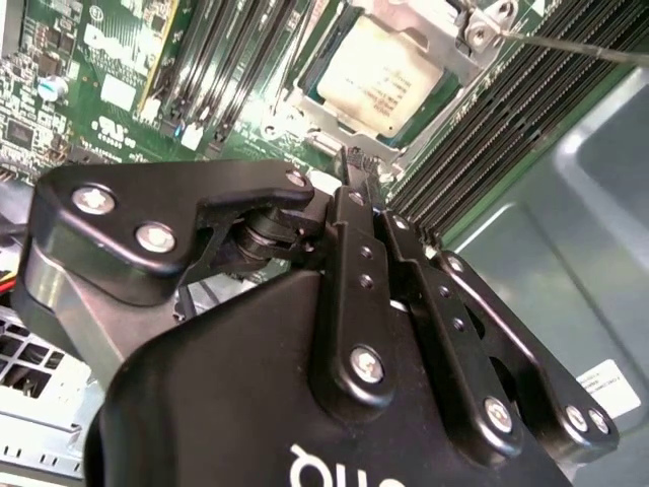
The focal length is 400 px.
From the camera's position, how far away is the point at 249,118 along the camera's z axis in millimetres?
188

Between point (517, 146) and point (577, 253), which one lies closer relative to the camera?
point (577, 253)

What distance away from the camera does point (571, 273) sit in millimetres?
159

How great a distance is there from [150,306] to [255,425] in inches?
1.27

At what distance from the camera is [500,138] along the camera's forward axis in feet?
0.628

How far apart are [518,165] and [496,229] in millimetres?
34

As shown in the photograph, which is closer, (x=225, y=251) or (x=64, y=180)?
(x=64, y=180)

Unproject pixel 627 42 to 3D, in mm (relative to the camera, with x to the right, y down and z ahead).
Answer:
(126, -83, 165)

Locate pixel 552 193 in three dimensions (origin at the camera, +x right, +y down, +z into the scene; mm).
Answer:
(107, -23, 185)

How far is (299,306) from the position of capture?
3.27 inches

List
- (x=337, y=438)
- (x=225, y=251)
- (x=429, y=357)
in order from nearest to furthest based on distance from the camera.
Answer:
1. (x=337, y=438)
2. (x=429, y=357)
3. (x=225, y=251)

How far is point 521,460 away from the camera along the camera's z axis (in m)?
0.074

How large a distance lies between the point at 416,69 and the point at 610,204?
3.78 inches

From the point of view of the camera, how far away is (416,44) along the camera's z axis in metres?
0.161

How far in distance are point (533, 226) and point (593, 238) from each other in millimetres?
31

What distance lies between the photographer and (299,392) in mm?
66

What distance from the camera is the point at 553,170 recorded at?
0.626 ft

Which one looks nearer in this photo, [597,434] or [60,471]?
[597,434]

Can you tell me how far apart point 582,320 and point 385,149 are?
4.26 inches

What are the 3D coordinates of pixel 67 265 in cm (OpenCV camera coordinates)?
(-4.5, 0.4, 7.1)

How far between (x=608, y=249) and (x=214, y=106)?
0.566 feet

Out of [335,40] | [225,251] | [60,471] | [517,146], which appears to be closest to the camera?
[225,251]

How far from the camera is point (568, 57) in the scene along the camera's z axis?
6.65 inches
